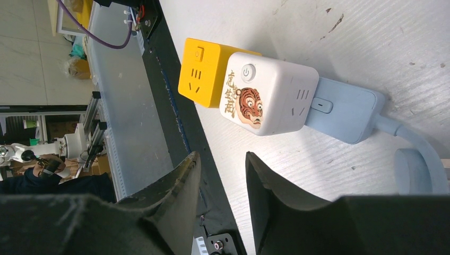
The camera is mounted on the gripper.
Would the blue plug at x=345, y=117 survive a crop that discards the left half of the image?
Yes.
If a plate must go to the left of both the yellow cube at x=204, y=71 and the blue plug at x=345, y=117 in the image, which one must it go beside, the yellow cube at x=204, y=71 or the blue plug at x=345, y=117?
The yellow cube.
